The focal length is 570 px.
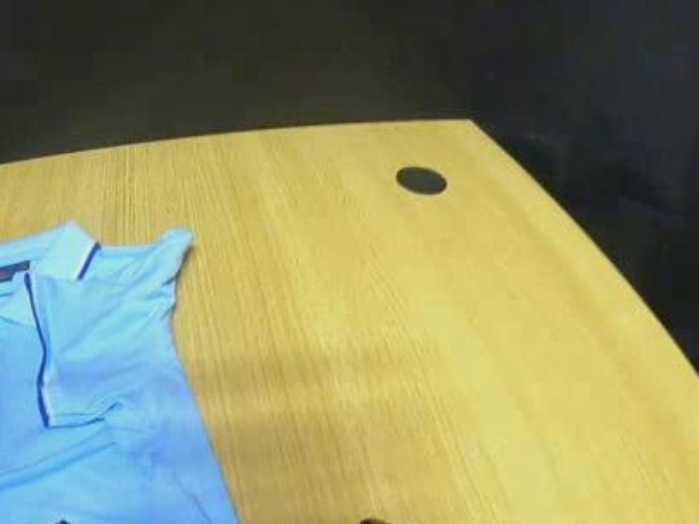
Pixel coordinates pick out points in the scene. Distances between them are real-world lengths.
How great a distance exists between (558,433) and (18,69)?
590 millimetres

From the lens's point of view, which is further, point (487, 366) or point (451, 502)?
point (487, 366)

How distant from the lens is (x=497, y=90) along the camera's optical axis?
0.65 meters

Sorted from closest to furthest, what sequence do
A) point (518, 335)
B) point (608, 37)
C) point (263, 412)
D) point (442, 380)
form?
point (263, 412) < point (442, 380) < point (518, 335) < point (608, 37)

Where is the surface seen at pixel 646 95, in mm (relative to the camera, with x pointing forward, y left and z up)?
(580, -376, 229)

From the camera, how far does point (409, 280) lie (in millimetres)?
437

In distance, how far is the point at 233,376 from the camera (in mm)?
340

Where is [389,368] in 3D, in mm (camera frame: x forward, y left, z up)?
(360, -28, -78)

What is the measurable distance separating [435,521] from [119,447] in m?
0.19

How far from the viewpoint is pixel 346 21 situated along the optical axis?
52.8 cm

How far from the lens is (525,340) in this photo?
0.39 metres

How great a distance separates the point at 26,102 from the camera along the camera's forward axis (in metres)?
0.49

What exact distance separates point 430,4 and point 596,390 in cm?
44.2

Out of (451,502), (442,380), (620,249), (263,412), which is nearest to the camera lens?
(451,502)

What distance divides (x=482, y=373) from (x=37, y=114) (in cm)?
51.7

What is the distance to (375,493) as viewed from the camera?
11.24 inches

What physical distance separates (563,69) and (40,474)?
2.338ft

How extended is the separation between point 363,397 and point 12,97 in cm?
48.0

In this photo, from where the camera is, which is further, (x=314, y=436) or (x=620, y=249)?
(x=620, y=249)

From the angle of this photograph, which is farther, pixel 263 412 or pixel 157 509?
pixel 263 412

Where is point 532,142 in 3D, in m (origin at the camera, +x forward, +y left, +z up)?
(0.704, -0.252, 0.181)

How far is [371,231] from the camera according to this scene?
485 mm

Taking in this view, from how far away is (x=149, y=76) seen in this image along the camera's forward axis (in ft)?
1.71
